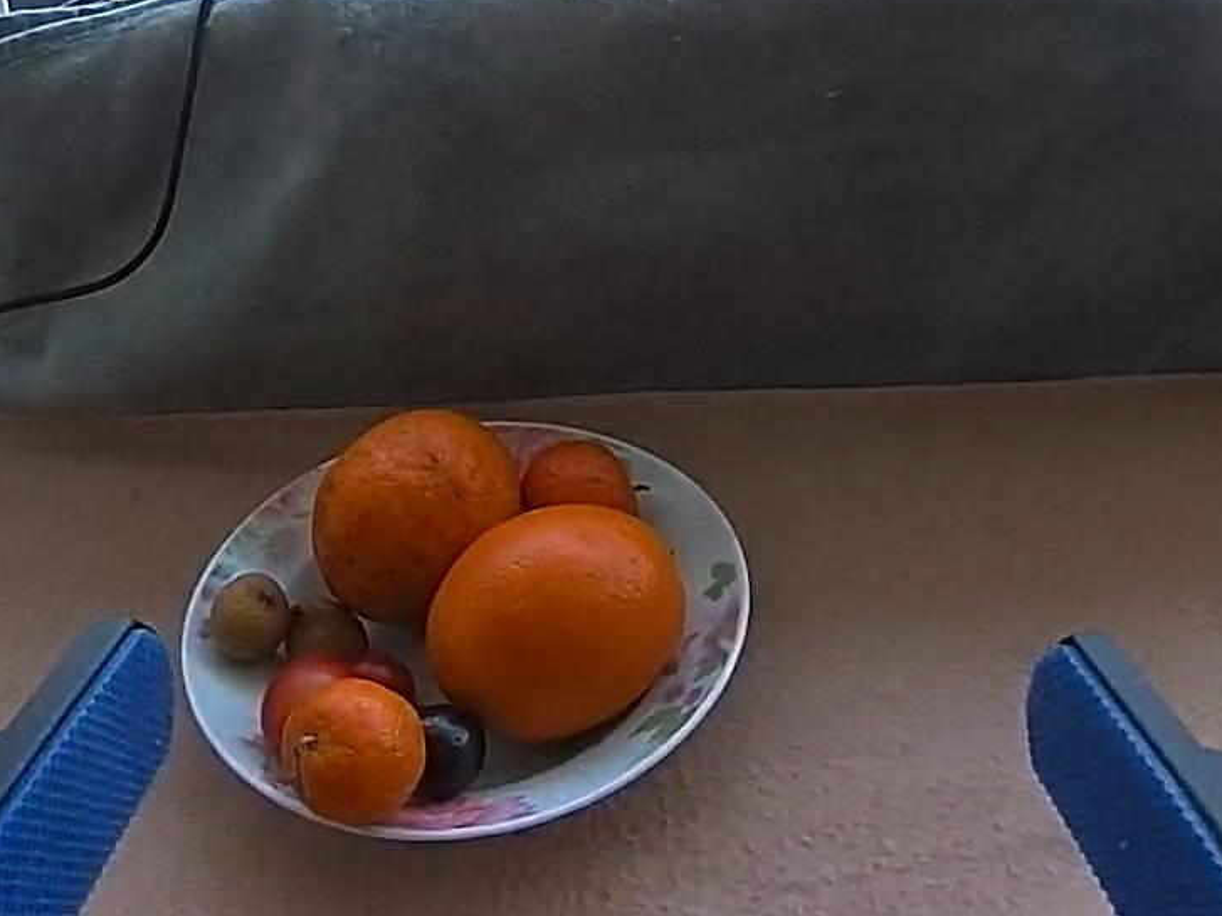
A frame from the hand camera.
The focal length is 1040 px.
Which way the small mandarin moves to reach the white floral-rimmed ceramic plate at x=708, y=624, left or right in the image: right.
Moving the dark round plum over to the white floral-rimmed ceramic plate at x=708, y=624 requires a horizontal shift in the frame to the right.
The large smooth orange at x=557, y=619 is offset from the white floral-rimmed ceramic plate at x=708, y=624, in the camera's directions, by 4.4 cm to the left, 1.1 cm up and 3.4 cm back.
